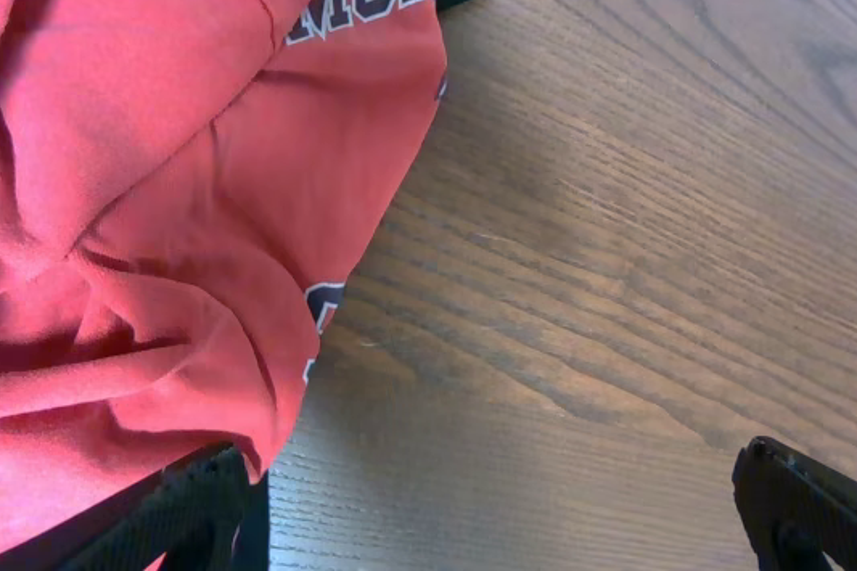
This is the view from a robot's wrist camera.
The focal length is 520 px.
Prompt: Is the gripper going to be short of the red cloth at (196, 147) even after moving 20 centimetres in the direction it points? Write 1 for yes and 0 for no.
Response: 0

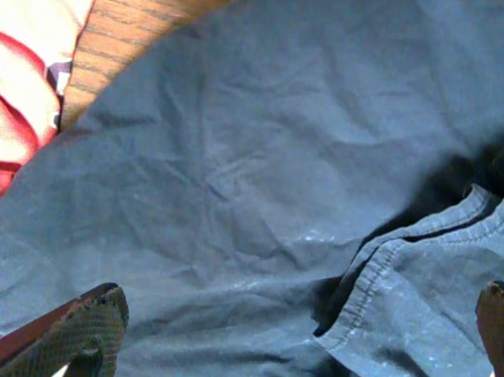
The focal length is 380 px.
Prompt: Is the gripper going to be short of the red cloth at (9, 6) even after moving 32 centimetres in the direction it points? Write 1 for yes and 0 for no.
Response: 0

